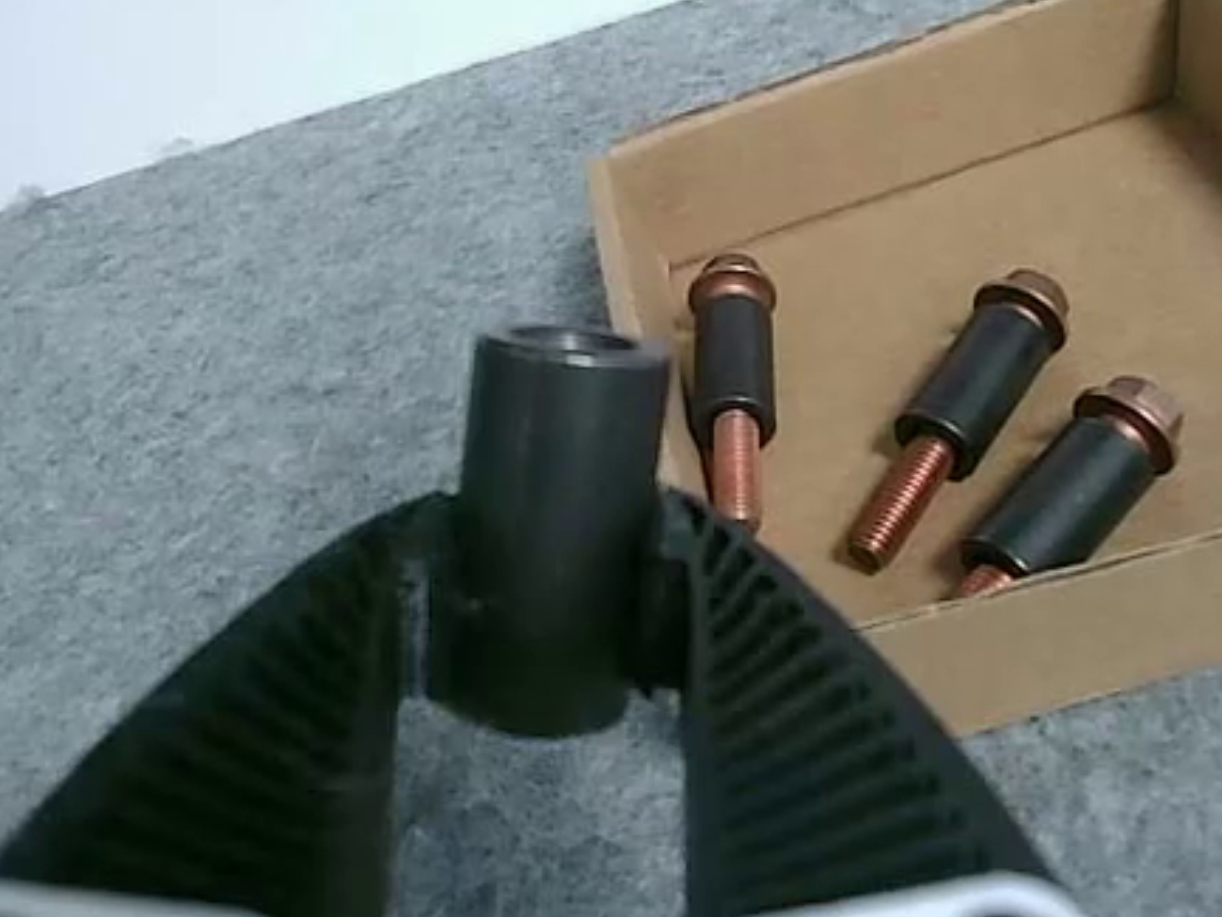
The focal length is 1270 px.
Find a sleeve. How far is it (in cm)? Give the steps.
Position in the image: (563, 421)
Endpoints: (453, 519), (646, 544)
Apparent span = √((646 − 453)² + (544 − 519)²) = 195 px
True span ≈ 1.9 cm
Depth = focal length × true span / apparent span = 1270 × 1.9 / 195 = 12.4 cm
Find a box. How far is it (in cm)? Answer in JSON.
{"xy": [862, 184], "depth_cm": 32.0}
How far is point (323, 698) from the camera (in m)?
0.094
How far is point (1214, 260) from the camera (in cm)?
27.2
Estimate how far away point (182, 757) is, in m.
0.085
